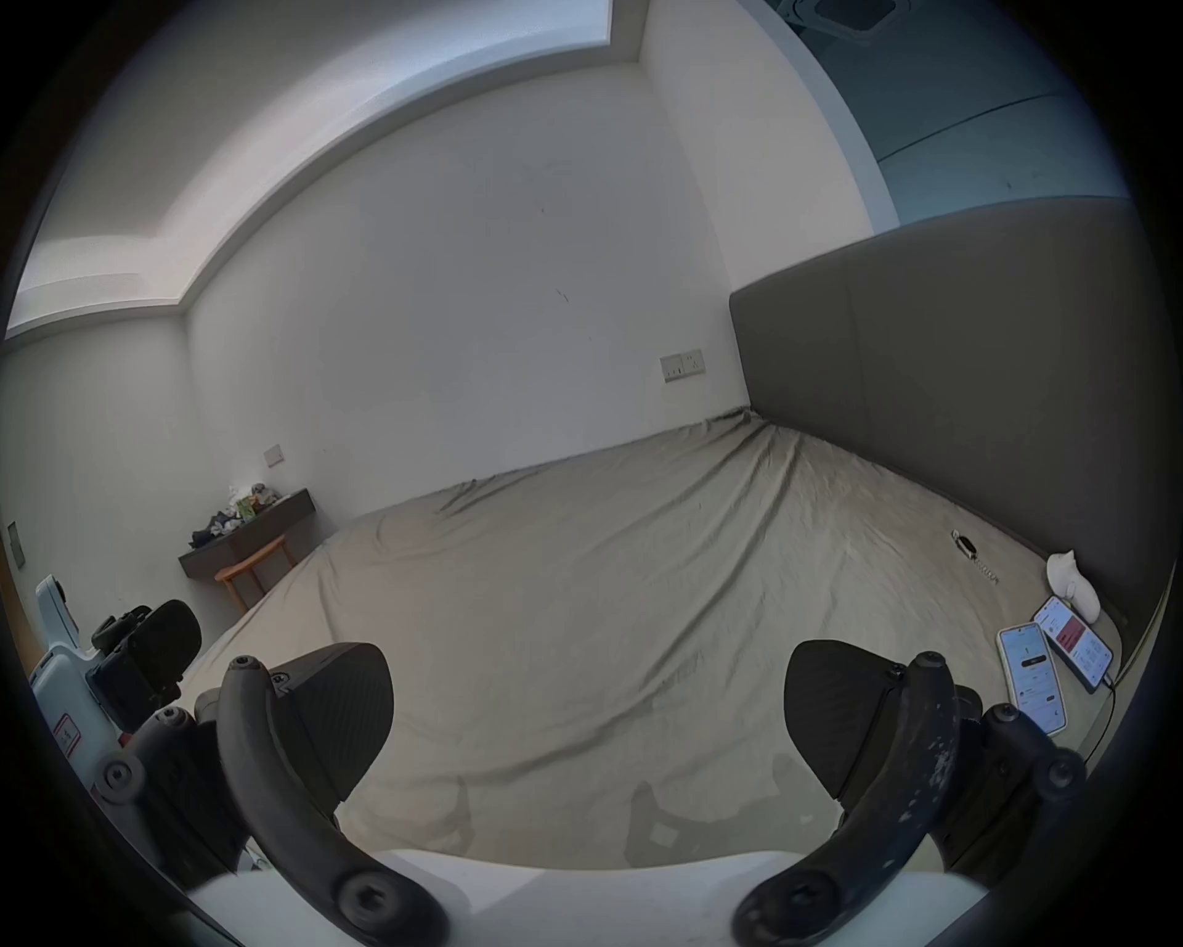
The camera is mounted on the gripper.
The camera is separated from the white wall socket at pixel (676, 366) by 1358 mm.
